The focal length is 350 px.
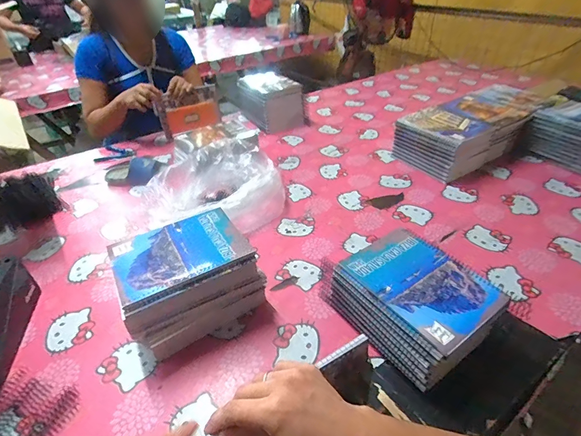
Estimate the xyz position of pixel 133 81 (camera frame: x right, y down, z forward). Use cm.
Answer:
(-55.3, -48.2, 123.0)

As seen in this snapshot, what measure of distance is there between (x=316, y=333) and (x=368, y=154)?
2.213 ft

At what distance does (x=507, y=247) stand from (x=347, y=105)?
0.93 metres

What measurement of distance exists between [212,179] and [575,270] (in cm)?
80.1

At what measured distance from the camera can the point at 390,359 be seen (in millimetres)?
516

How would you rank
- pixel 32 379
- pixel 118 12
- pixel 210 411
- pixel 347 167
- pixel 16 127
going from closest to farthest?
pixel 210 411, pixel 32 379, pixel 16 127, pixel 347 167, pixel 118 12

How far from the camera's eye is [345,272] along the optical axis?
54.6 cm

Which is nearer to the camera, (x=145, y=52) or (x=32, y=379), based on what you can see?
(x=32, y=379)

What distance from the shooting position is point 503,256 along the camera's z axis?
698 mm

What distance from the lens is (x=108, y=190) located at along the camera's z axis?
0.95 m

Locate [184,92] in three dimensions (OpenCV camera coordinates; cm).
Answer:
(-34.9, -41.3, 114.6)

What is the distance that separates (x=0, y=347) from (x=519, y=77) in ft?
7.49

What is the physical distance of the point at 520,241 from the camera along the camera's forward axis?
0.73 metres

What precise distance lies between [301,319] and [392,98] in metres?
1.21

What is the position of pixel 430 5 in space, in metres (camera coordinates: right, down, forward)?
(0.962, -1.464, 2.388)

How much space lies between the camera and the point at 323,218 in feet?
2.66

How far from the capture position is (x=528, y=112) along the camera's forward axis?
103.4 centimetres

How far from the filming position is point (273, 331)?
574mm

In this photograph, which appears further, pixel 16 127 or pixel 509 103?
pixel 509 103

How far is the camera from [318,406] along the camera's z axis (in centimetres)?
29.8

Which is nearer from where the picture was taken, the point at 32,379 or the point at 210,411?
the point at 210,411

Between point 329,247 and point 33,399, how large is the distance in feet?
1.78

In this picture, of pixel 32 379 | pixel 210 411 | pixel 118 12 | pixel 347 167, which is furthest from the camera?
pixel 118 12
